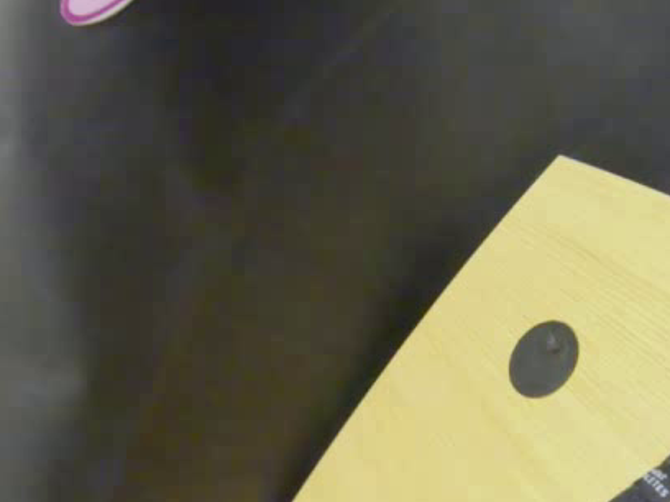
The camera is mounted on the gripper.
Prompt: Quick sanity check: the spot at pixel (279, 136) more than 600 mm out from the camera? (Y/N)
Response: N.

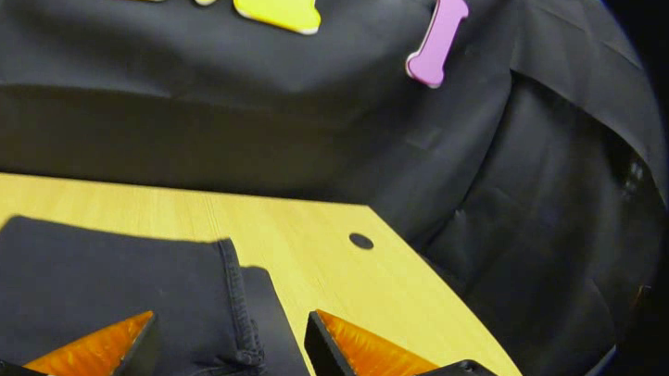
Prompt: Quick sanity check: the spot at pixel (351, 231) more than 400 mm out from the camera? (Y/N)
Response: Y.

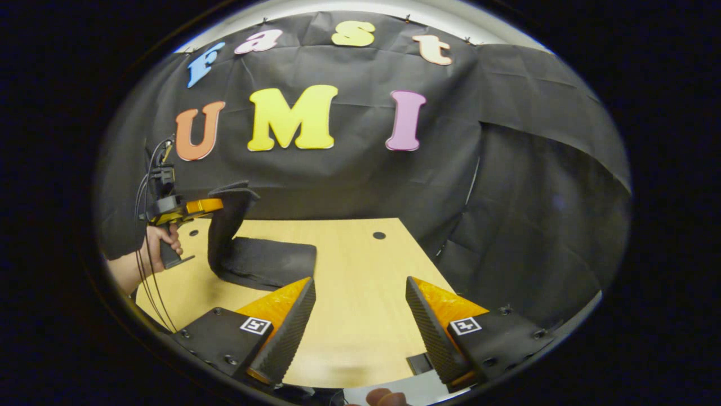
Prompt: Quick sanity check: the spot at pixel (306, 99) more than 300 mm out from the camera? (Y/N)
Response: Y.

